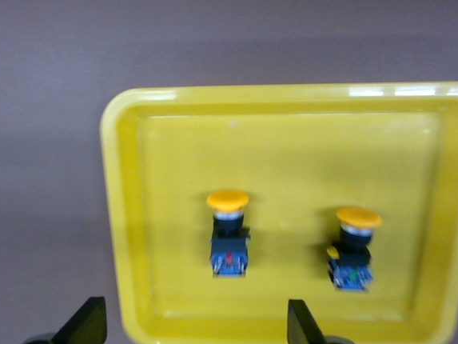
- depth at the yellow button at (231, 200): 0.286 m.
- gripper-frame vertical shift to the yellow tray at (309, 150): Up 0.085 m.
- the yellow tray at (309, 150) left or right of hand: Right.
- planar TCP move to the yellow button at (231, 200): Right 0.022 m; up 0.039 m.
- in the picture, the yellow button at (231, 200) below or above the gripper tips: Above.
